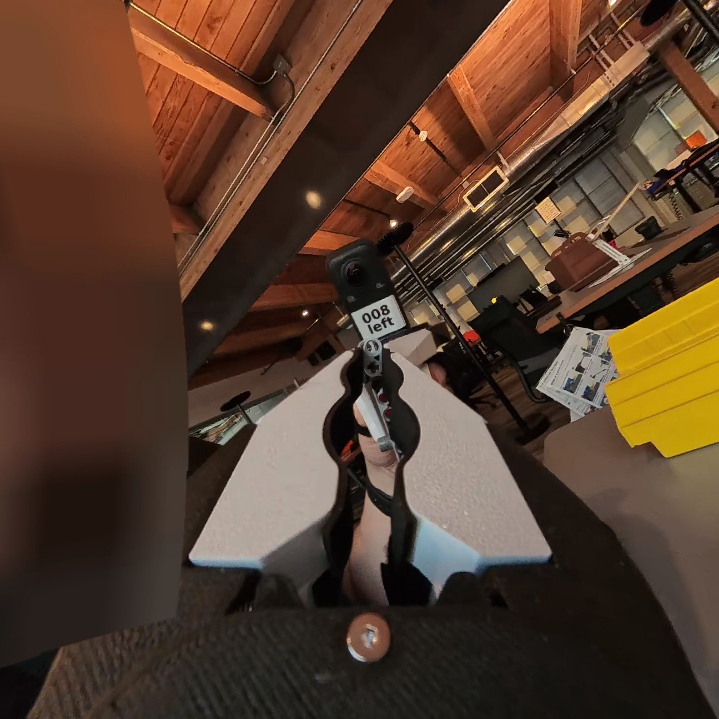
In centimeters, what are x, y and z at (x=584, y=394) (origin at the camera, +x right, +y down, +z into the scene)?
(88.4, 14.4, 138.3)

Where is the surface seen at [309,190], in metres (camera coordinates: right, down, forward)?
(-0.394, -1.386, 3.168)

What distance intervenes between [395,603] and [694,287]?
4.740m

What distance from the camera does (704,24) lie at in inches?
86.86

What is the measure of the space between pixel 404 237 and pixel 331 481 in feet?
10.380

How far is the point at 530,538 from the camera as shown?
2.51 inches

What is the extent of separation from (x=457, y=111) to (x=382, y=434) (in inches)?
236.19

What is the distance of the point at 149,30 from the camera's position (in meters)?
2.187

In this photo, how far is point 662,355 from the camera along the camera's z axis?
487 millimetres

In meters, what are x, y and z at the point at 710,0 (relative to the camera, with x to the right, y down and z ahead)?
(4.209, -4.257, 4.464)

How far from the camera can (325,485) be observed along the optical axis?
0.077 meters

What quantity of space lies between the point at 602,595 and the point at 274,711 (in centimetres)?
5.1

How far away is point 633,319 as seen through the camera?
2103mm

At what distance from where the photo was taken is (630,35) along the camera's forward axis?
4.927 meters

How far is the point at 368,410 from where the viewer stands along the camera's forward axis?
151mm

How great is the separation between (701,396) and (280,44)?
357.8 centimetres

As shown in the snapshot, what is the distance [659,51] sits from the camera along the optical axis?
507.7 centimetres
